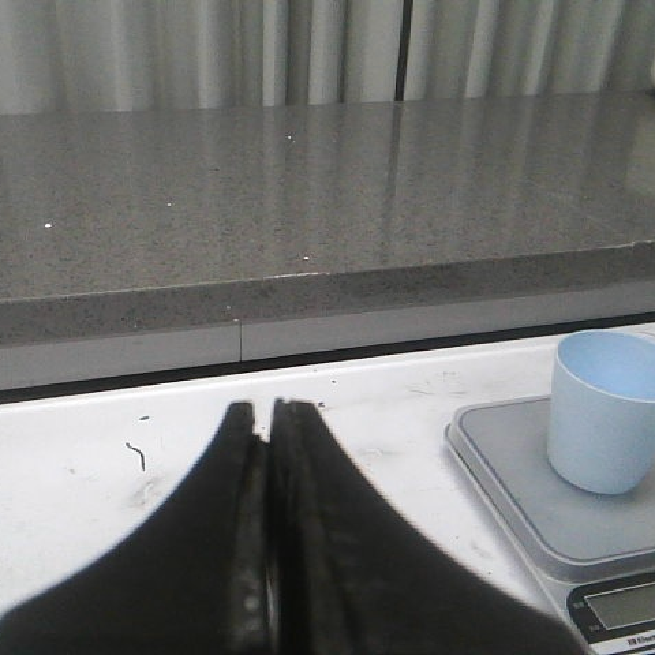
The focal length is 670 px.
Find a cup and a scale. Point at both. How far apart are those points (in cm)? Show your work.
Cup: pixel (624, 381), depth ≈ 42.4 cm
Scale: pixel (621, 562), depth ≈ 38.3 cm
Difference across the image ≈ 10.1 cm
Depth difference = 42.4 − 38.3 = 4.1 cm
Total distance = √(difference across the image² + depth difference²) = √(10.1² + 4.1²) = 10.9 cm
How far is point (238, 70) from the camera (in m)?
1.13
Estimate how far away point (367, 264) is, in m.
0.59
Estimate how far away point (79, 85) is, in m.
1.11
